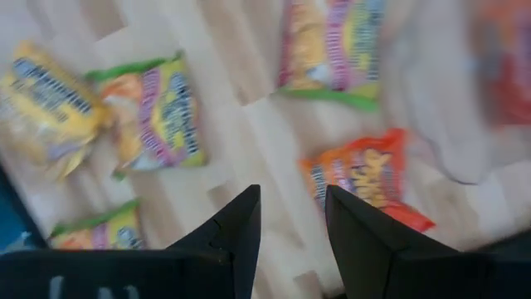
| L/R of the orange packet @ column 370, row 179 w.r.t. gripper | Right. |
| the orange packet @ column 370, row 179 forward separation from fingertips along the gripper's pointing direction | 0.169 m. |
